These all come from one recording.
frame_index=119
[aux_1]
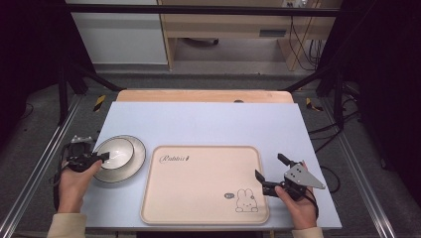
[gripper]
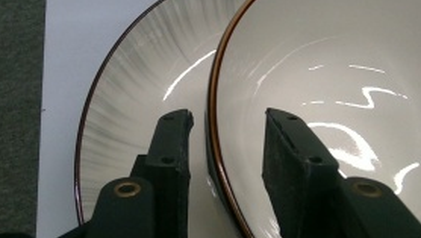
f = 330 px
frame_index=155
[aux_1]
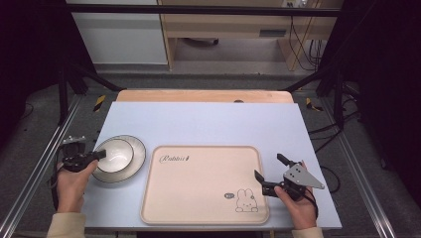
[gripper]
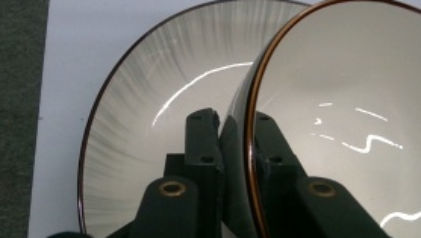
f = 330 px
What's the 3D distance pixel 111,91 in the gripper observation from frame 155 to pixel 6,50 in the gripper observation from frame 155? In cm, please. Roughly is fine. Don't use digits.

Ninety-six centimetres

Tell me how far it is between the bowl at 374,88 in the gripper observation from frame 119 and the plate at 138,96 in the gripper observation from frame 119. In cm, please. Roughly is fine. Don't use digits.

Ten centimetres

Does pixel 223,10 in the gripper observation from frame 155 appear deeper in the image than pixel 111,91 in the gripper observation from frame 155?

Yep

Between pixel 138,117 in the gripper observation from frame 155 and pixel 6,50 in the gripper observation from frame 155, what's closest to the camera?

Pixel 138,117 in the gripper observation from frame 155

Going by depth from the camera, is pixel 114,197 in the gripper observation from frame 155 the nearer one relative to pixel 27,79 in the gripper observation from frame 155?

Yep

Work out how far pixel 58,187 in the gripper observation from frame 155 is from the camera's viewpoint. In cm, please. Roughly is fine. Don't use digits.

Fourteen centimetres

